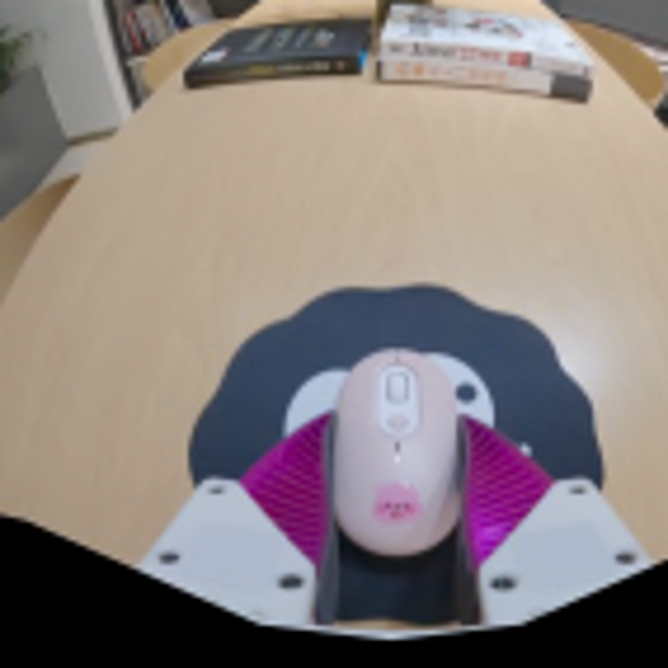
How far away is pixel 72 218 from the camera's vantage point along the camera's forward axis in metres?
0.352

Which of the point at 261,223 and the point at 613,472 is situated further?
the point at 261,223

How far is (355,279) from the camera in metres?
0.273

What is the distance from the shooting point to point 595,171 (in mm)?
308

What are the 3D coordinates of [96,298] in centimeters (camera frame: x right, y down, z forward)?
(-19.3, -2.0, 29.1)

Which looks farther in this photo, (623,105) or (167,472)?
(623,105)

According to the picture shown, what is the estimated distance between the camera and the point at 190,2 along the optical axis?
149.0cm

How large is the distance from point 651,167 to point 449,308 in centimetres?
30.3

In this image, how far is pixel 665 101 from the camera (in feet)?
5.161

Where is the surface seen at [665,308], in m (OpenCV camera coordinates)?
(0.237, -0.009, 0.227)

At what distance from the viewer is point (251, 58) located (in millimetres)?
442

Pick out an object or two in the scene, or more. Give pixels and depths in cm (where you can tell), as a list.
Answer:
- dark book [279, 58]: 43.3 cm
- dark rounded mouse mat [289, 364]: 24.3 cm
- lighter book [486, 54]: 36.3 cm
- white mouse [397, 430]
- round wooden table [195, 214]: 32.7 cm

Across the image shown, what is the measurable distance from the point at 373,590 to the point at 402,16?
0.625 m

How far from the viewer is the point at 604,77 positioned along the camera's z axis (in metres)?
0.419

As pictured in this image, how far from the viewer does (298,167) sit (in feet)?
1.134

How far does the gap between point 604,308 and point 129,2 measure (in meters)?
2.596

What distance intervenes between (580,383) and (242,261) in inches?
9.55

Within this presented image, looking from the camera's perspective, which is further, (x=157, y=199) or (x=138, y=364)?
(x=157, y=199)
